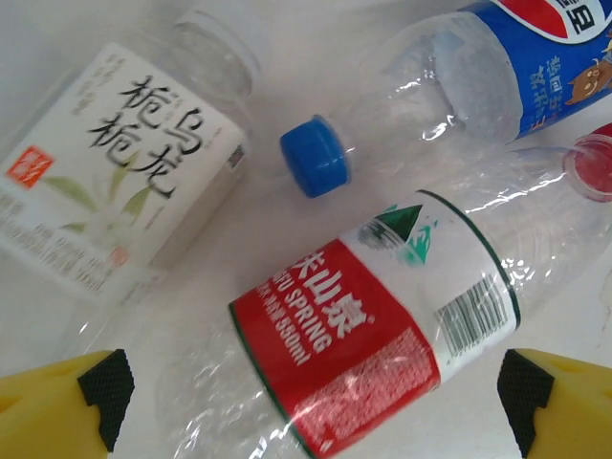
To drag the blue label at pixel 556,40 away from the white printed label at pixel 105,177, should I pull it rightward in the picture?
Yes
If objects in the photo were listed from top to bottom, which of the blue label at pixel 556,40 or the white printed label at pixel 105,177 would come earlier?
The blue label
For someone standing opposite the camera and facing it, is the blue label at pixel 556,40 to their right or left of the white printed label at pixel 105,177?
Left
